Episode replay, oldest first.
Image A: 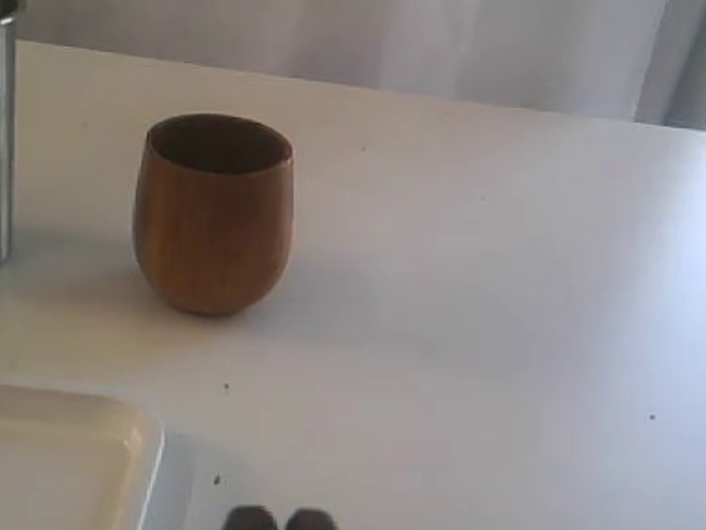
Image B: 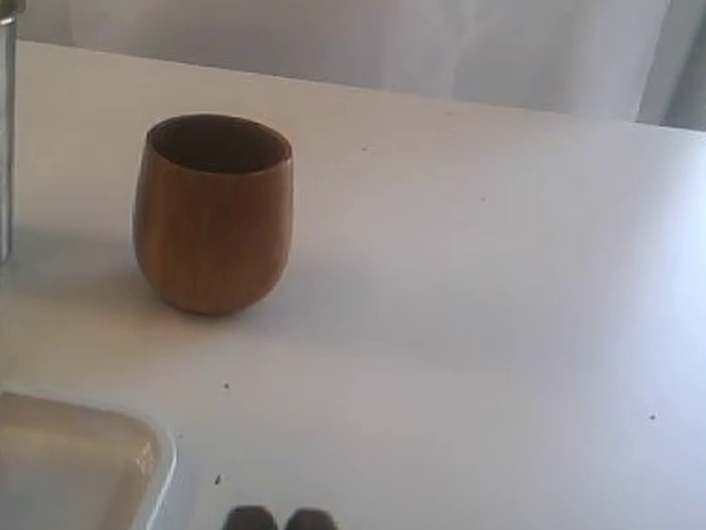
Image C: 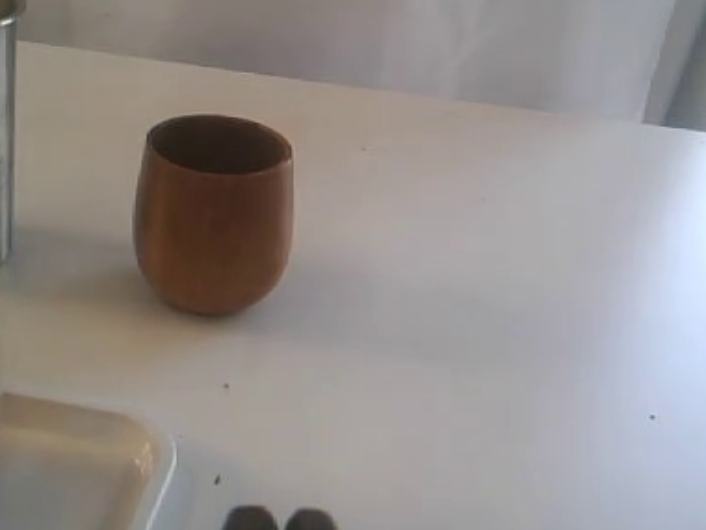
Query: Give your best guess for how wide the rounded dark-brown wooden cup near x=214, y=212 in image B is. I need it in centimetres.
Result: 7.2 cm
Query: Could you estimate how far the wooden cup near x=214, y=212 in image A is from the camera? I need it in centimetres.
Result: 39.5 cm
